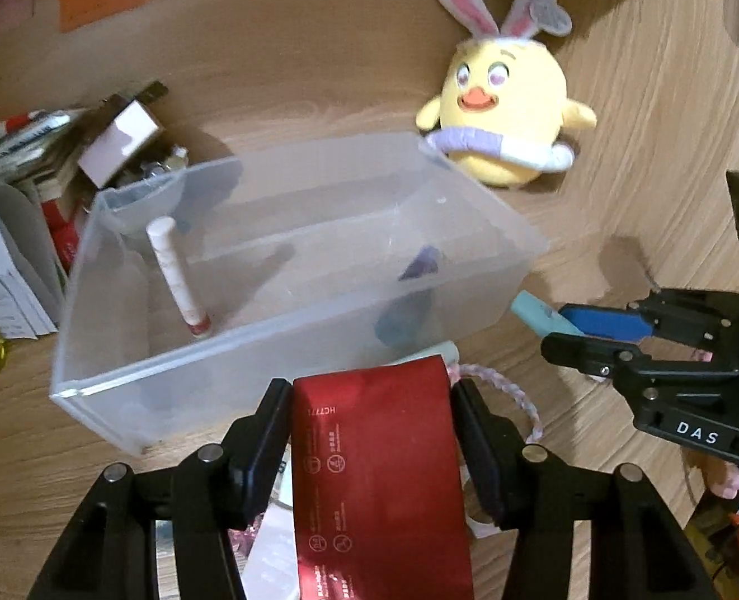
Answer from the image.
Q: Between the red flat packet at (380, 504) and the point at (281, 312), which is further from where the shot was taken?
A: The point at (281, 312).
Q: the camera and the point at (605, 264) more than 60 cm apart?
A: Nope.
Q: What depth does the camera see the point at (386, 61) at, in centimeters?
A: 32.6 cm.
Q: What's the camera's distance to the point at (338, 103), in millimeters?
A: 346 mm.
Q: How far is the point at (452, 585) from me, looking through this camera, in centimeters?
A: 6.7 cm.
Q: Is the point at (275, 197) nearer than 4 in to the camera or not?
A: Nope.
